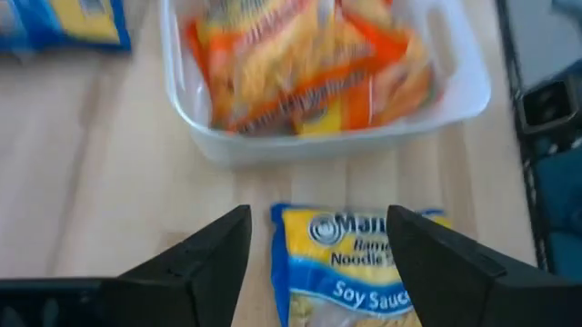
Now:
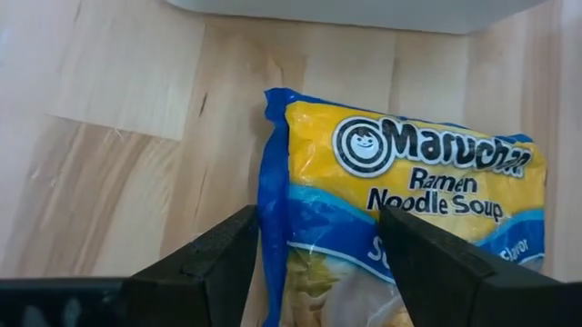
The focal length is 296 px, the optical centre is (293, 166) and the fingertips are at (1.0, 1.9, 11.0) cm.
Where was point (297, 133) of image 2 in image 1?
[289, 227]
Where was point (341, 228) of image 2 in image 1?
[317, 278]
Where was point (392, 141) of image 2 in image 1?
[341, 225]
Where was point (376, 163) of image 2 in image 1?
[333, 238]
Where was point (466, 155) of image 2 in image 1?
[386, 228]
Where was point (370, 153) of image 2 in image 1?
[329, 233]
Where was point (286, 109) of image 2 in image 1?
[282, 215]
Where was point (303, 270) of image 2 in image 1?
[297, 304]
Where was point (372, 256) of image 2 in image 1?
[336, 294]
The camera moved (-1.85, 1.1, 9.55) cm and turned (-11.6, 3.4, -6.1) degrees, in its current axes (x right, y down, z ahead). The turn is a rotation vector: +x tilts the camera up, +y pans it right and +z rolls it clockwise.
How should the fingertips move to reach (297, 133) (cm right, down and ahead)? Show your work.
Match in image 1: (289, 227)
Lens distortion: small
With the camera's turn undone = (289, 227) rotated by (11.6, -3.4, 6.1) degrees = (268, 165)
Parallax in y = 165 - 133 = 32 px
Pixels from centre = 165 - 166 = -1 px
Depth = (focal length · move down - pixels from centre · move ahead) / parallax = (296 · 1.1 - (-1) · 9.55) / 32 = (325.6 - (-9.55)) / 32 = 335.15 / 32 = 10.5 cm
Right of the camera = (x - centre x) · depth / focal length = (297 - 293) · 10.5 / 296 = 0.1 cm
Down from the camera = (y - centre y) · depth / focal length = (133 - 166) · 10.5 / 296 = -1.2 cm
Offset = (right, down, depth) - fingertips = (0.1, -1.2, 10.5) - (1.0, 1.9, 11.0) = (-0.9, -3.1, -0.5) cm
If I closed now, would that point be between the fingertips? no
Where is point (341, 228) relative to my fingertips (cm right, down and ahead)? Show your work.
Match in image 1: (317, 278)
Lens distortion: small
With the camera's turn undone = (317, 278) rotated by (11.6, -3.4, 6.1) degrees = (290, 214)
Parallax in x = 290 - 341 = -51 px
Pixels from centre = 290 - 293 = -3 px
Depth = (focal length · move right - pixels from centre · move ahead) / parallax = (296 · (-1.85) - (-3) · 9.55) / (-51) = (-547.6 - (-28.65)) / (-51) = -518.95 / (-51) = 10.2 cm
Right of the camera = (x - centre x) · depth / focal length = (341 - 293) · 10.2 / 296 = 1.7 cm
Down from the camera = (y - centre y) · depth / focal length = (228 - 166) · 10.2 / 296 = 2.1 cm
Offset = (right, down, depth) - fingertips = (1.7, 2.1, 10.2) - (1.0, 1.9, 11.0) = (0.7, 0.2, -0.8) cm
If I closed now, would that point be between the fingertips? yes
